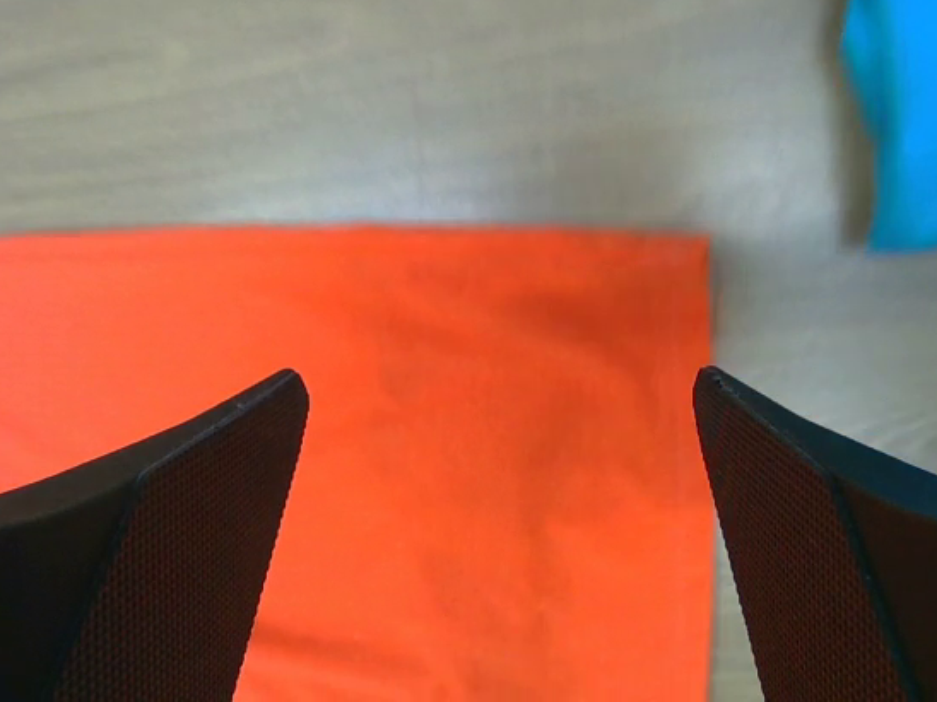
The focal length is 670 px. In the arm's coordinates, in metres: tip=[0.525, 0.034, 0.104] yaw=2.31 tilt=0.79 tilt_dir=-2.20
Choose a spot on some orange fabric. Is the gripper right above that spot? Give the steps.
Orange fabric: pixel (496, 538)
Spot straight below the gripper: (555, 327)
Error right in the picture ≈ -0.023 m
Error up in the picture ≈ -0.079 m
Picture right, in the arm's axes = (cos(yaw), sin(yaw)) = (cos(2.31), sin(2.31)) = (-0.674, 0.739)
Picture up, in the arm's axes = (-sin(yaw), cos(yaw)) = (-0.739, -0.674)
Move = error right * picture right + error up * picture up = -0.023 * (-0.674, 0.739) + (-0.079) * (-0.739, -0.674) = (0.074, 0.036) m
New position = tip + move = (0.525, 0.034) + (0.074, 0.036) = (0.599, 0.070) m
Length of the move = sqrt(0.074^2 + 0.036^2) = 0.082 m
Lined up (within 0.02 m)? 0.082 >= 0.02, so no
